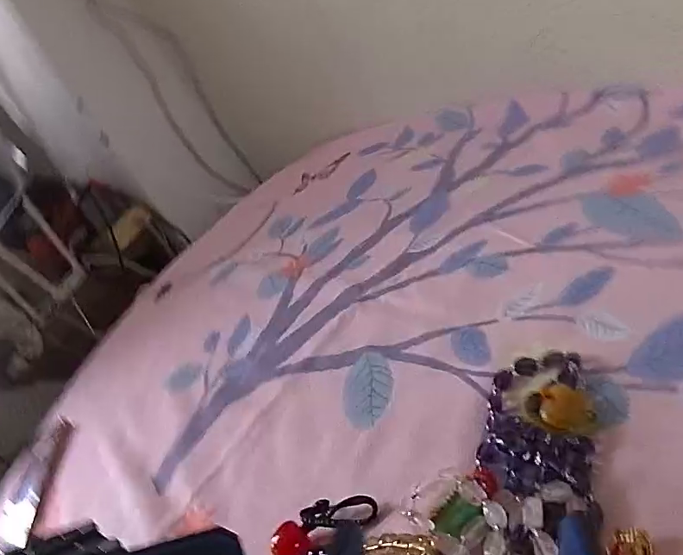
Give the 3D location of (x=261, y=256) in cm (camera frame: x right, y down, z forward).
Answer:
(-6.7, -1.9, 44.7)

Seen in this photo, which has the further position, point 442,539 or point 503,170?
point 503,170

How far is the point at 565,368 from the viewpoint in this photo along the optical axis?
0.171 metres

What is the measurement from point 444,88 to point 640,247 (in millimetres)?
312

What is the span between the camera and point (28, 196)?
74.0cm

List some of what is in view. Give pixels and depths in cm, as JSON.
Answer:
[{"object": "small gold bead", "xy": [632, 548], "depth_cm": 10.8}]

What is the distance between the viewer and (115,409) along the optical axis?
395mm

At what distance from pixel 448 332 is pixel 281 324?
127 mm

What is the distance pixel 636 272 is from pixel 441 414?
101 millimetres

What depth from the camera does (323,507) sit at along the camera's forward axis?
0.610ft

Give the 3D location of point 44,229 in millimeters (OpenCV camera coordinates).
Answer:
(-473, -101, 748)

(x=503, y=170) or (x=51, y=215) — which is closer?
(x=503, y=170)

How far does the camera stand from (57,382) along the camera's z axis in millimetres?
660

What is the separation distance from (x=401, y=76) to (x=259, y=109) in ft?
0.805

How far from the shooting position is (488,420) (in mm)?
177

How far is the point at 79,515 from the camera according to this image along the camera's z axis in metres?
0.309

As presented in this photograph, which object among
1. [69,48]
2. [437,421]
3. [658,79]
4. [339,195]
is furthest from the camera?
[69,48]

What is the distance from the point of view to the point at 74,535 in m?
0.173
